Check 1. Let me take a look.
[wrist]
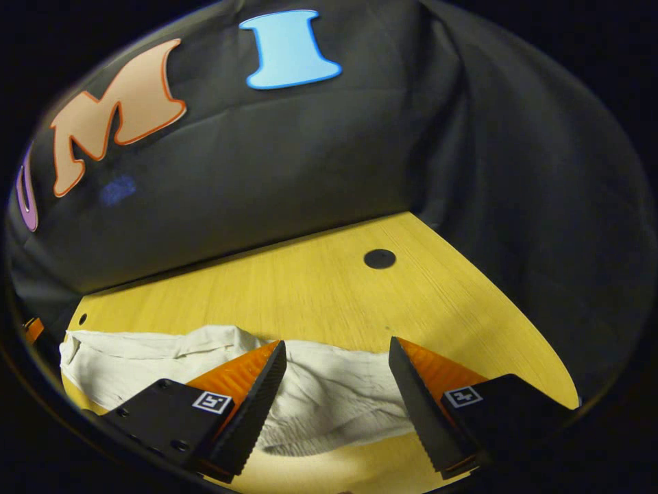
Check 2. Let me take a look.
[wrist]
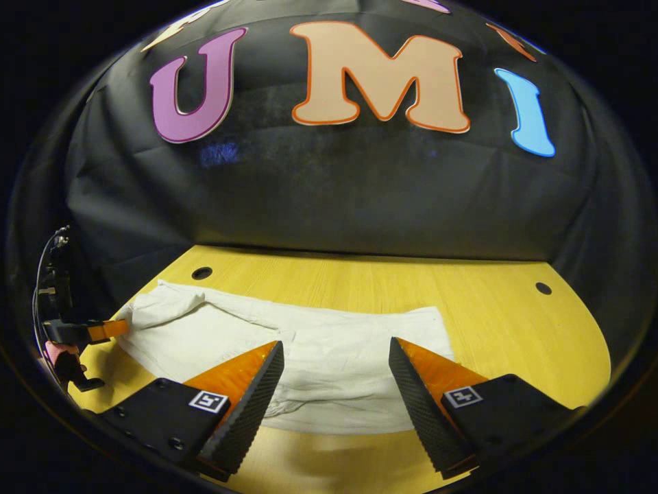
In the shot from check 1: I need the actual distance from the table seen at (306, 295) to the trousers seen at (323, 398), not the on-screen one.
Just about 178 mm.
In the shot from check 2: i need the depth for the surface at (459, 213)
Looks like 408 mm.
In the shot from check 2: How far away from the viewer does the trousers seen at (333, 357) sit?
Close to 259 mm.
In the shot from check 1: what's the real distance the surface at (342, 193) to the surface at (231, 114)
roughly 269 mm
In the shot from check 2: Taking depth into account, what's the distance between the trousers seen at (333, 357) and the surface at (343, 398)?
Around 72 mm.
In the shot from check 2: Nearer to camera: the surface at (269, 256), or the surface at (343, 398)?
The closer one is the surface at (343, 398).
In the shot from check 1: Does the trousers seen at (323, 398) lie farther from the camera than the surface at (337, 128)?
No.
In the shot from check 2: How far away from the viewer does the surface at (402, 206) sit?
Roughly 422 mm from the viewpoint.
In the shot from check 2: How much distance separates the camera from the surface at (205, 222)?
477 mm from the camera.
